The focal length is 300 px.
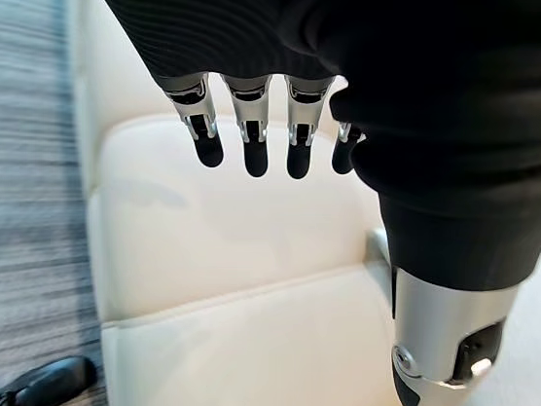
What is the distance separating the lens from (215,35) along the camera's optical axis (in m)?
0.079

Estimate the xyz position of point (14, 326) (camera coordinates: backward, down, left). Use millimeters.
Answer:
(-494, 206, 426)

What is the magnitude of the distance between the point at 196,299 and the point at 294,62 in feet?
0.803

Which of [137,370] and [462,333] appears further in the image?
[137,370]

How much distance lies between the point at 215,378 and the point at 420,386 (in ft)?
0.766

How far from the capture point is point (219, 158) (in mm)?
181

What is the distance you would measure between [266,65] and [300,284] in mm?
276

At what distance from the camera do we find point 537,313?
33.5 cm

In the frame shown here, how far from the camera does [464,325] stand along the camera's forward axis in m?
0.060

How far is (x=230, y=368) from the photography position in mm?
265

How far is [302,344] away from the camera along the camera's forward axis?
30.7 centimetres

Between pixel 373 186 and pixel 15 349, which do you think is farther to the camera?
pixel 15 349

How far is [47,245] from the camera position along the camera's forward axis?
562mm

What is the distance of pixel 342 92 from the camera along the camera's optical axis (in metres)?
0.063

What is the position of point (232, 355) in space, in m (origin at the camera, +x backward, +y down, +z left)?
(-0.269, 0.141, 0.036)

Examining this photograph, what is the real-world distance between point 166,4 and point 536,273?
0.455 metres

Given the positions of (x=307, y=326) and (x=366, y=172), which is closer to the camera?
(x=366, y=172)
